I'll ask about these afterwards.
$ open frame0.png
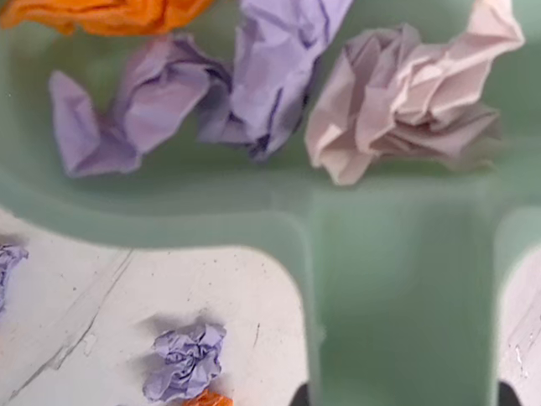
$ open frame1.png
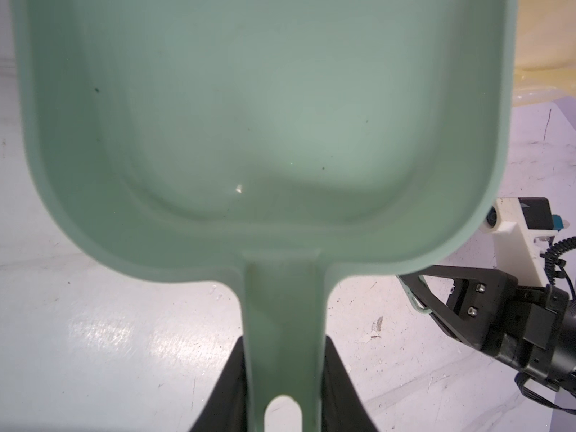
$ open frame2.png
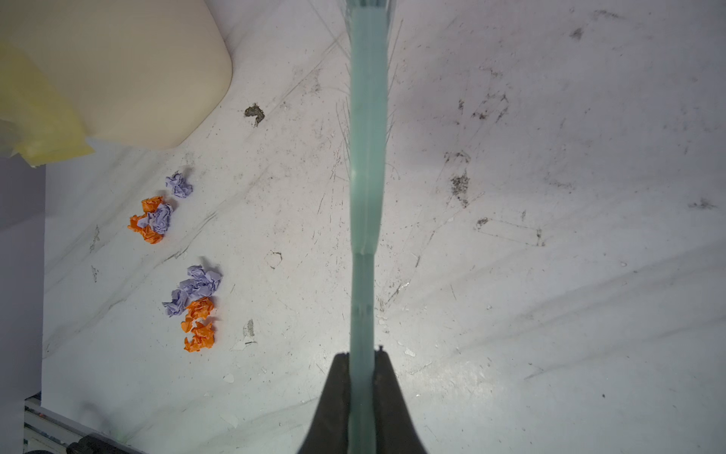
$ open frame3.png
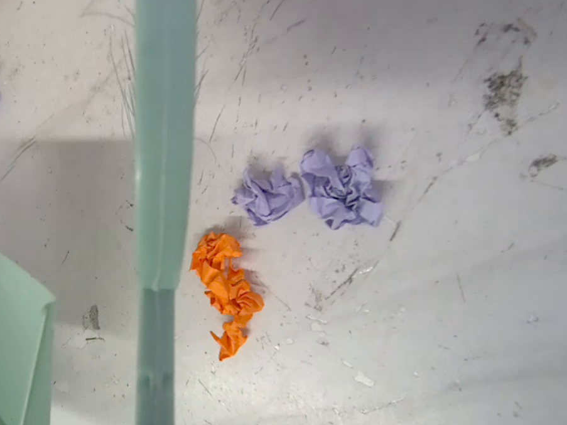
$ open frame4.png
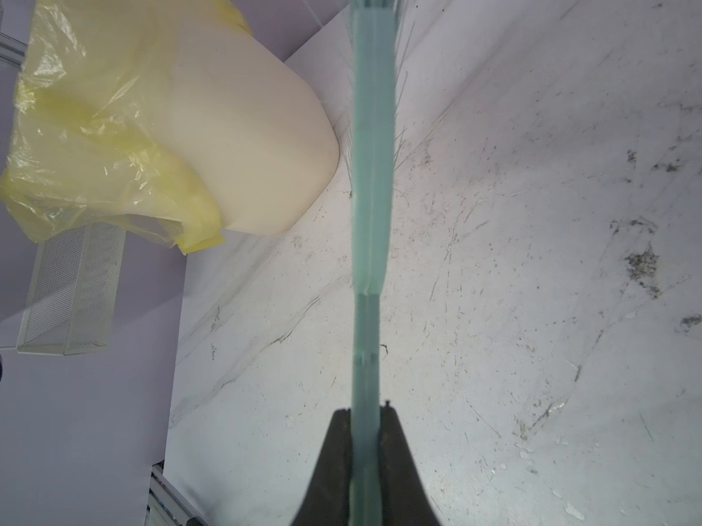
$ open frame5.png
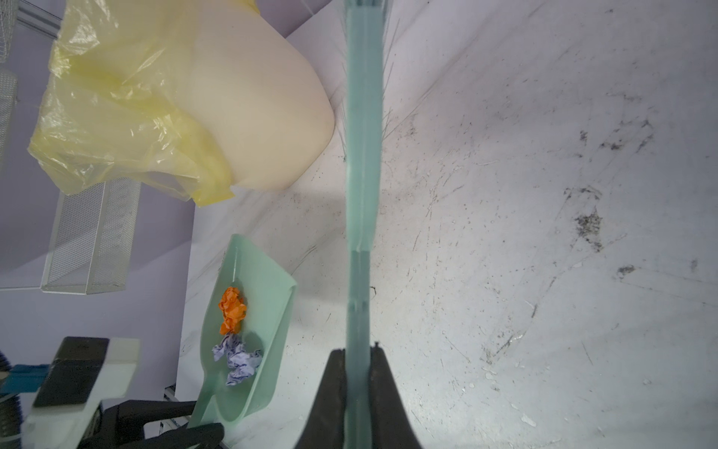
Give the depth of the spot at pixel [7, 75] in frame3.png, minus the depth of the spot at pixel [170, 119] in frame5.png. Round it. 7 cm.
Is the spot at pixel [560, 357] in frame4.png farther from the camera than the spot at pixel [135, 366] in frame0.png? Nope.
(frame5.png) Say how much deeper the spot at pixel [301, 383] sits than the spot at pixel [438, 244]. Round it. 9 cm.
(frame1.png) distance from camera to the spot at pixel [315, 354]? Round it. 8 cm.
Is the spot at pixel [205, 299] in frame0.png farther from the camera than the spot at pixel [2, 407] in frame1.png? Yep.
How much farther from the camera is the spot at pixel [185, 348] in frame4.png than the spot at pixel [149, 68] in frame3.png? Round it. 56 cm.
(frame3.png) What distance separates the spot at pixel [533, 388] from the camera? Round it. 25 cm.
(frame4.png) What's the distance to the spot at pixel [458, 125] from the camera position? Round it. 27 cm.
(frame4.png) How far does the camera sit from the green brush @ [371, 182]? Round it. 7 cm.
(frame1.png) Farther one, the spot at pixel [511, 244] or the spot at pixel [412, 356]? The spot at pixel [412, 356].
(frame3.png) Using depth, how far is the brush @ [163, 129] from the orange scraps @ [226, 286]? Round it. 19 cm.
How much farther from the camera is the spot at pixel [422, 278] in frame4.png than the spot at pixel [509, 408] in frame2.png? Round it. 7 cm.
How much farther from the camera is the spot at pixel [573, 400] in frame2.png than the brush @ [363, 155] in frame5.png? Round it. 12 cm.
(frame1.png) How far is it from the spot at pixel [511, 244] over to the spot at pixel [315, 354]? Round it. 26 cm.
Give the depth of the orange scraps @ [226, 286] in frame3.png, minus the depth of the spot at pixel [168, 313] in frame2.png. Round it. -8 cm.
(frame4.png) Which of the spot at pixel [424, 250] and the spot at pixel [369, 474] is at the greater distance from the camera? The spot at pixel [424, 250].
